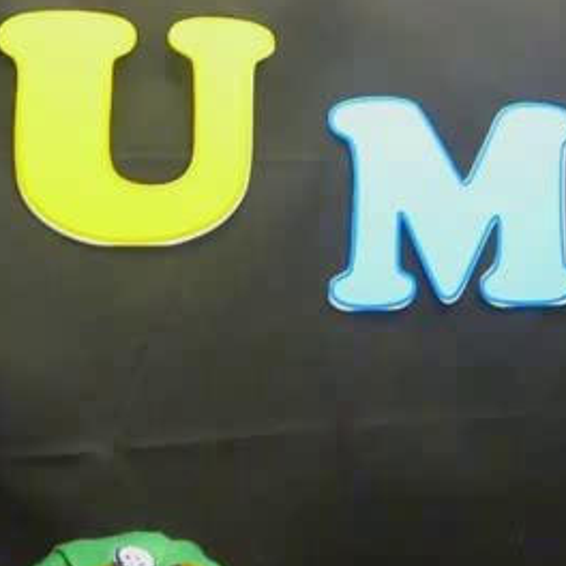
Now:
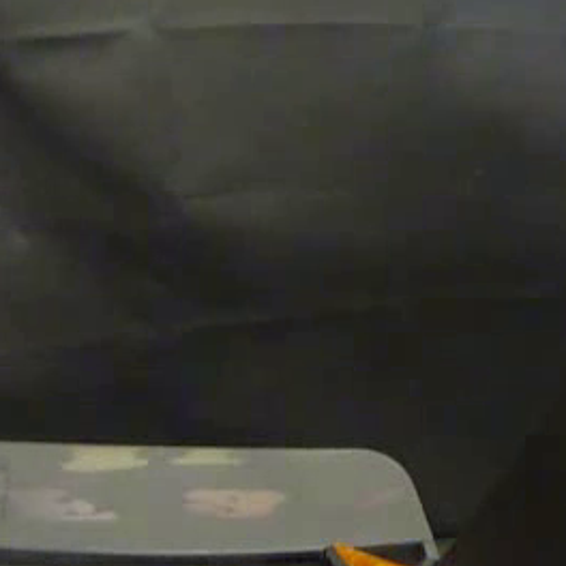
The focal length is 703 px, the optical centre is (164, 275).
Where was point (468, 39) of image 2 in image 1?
[374, 433]
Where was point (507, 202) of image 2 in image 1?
[410, 553]
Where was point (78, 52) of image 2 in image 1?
[53, 461]
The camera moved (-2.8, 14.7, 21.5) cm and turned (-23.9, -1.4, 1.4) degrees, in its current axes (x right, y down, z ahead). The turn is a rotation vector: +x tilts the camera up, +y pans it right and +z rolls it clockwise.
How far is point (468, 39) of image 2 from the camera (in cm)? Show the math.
In image 1: (374, 433)
Lens distortion: too large to triangulate
Estimated depth ≈ 65.9 cm
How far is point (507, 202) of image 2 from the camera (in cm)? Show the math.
In image 1: (410, 553)
Lens distortion: too large to triangulate
Estimated depth ≈ 75.9 cm
